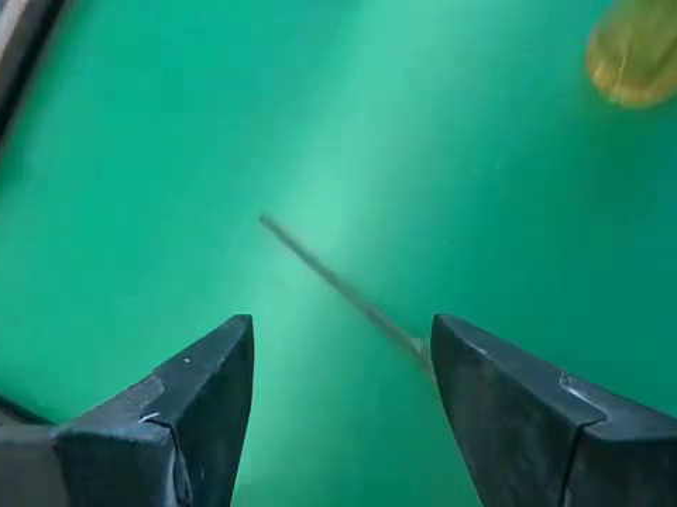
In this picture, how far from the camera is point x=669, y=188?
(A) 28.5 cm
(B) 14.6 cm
(A) 28.5 cm
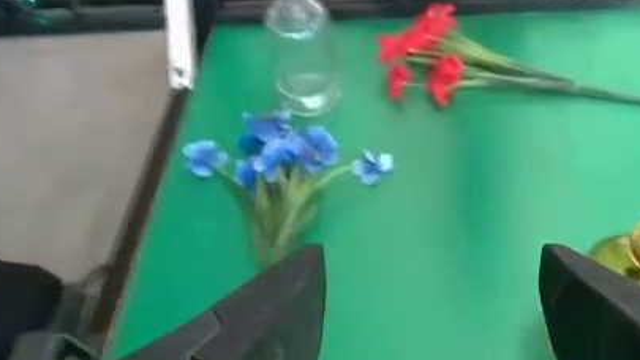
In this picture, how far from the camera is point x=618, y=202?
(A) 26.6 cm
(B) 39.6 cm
(B) 39.6 cm
